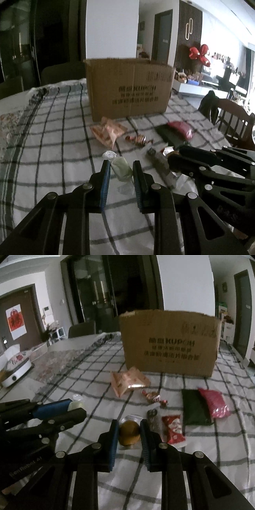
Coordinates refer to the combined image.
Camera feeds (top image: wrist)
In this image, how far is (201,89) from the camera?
2206 mm

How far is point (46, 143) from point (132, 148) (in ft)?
0.663

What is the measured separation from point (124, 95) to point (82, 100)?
0.653 feet

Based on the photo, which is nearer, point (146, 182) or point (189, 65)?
point (146, 182)

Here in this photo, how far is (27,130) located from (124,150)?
0.292 meters

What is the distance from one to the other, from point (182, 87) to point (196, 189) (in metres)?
2.317

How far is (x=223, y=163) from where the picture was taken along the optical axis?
115mm

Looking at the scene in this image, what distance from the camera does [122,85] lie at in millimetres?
269

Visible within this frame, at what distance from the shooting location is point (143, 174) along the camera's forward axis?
97 millimetres

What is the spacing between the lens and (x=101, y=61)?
33.7cm

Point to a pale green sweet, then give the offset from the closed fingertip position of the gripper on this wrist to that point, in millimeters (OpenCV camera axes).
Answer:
(122, 170), offset (2, 2, -13)

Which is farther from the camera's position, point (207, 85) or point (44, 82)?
point (207, 85)

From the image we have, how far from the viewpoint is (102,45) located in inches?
43.69

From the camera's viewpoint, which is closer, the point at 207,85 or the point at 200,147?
the point at 200,147

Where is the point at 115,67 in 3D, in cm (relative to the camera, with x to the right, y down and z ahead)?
(-2.5, -13.0, 23.5)

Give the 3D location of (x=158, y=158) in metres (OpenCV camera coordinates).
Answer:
(0.058, 0.057, 0.216)

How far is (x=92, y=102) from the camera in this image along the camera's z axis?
0.889 ft

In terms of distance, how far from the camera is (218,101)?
1.472 ft
